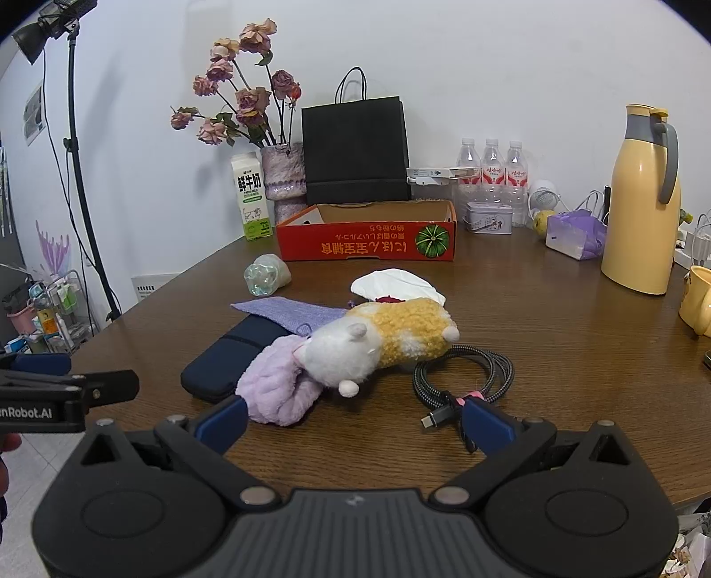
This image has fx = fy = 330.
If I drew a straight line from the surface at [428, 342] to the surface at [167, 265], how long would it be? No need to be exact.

127 centimetres

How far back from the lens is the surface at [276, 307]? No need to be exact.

41 centimetres

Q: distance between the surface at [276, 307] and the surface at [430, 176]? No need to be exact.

51 centimetres

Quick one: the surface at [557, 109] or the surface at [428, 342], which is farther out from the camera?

The surface at [557, 109]

